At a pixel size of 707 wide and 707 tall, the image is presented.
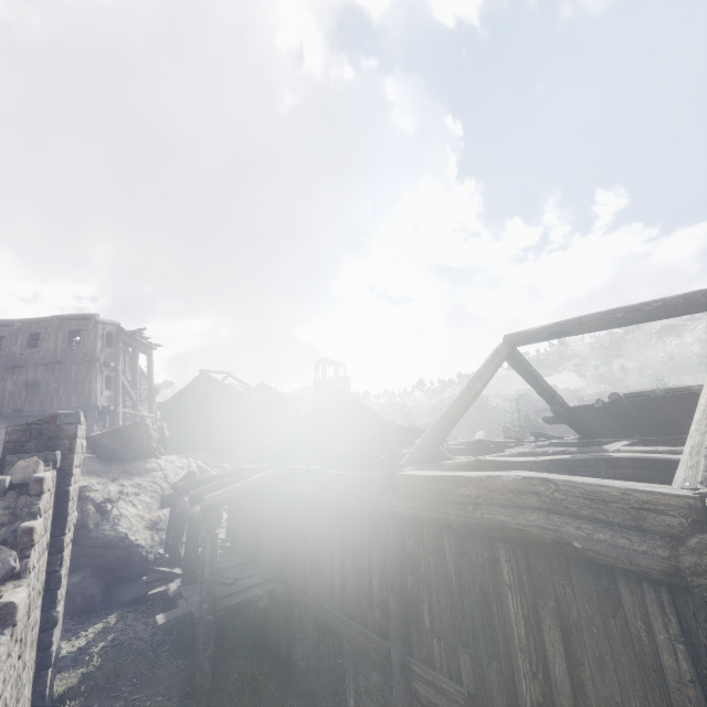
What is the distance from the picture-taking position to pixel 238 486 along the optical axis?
9594 millimetres

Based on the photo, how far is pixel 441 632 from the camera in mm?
5445

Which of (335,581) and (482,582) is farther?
(335,581)

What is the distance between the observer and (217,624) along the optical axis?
35.1 feet

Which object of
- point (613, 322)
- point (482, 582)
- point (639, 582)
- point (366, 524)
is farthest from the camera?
point (613, 322)

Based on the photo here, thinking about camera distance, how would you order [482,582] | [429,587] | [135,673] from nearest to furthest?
[482,582] → [429,587] → [135,673]

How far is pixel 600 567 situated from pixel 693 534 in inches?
40.0

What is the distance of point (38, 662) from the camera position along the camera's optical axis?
7.31 m

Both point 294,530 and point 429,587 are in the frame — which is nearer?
point 429,587

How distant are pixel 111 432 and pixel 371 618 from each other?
1542 centimetres

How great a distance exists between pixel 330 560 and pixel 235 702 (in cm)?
356

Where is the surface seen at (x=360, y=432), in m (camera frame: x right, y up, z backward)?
(0.36, -3.99, -17.86)

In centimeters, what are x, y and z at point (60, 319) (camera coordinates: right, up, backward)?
(-1806, 207, -2177)

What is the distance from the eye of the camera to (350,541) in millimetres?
7645

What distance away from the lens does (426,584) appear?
5754 mm

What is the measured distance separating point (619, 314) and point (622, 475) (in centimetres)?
379

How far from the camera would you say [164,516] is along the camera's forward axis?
15914mm

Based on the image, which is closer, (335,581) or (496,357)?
(335,581)

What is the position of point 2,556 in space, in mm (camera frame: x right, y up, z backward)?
(-5678, -3282, -5723)

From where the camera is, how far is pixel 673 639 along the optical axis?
3.27 meters

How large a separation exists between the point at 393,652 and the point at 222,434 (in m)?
33.0

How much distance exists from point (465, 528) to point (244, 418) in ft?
109

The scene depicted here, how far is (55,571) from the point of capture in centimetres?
780
